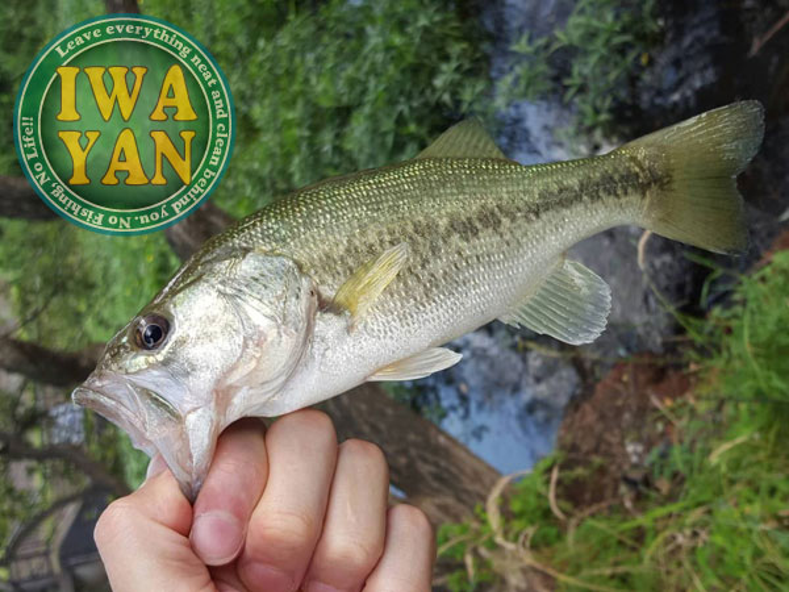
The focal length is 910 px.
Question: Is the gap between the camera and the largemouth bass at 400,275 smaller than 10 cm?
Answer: No

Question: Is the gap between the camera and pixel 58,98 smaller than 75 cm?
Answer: Yes

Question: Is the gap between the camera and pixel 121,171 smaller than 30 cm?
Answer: No

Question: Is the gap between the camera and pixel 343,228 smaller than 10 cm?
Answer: No

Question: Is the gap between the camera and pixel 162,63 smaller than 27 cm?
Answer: No

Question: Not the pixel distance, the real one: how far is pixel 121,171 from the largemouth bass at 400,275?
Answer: 18.2 cm

